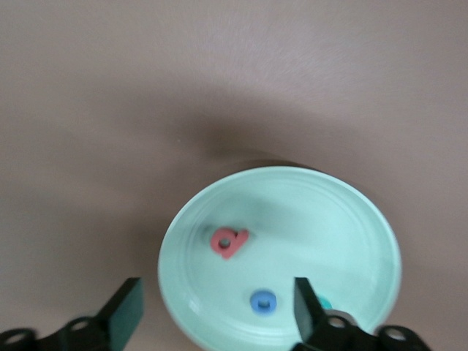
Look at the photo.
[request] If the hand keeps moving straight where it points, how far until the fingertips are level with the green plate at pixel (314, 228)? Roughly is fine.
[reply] About 8 cm along the axis.
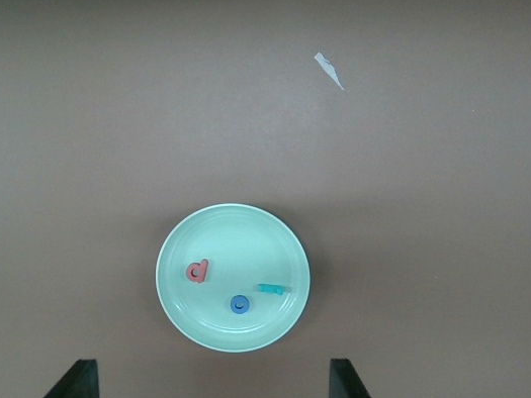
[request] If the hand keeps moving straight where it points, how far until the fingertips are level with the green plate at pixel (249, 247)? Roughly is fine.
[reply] About 35 cm along the axis.
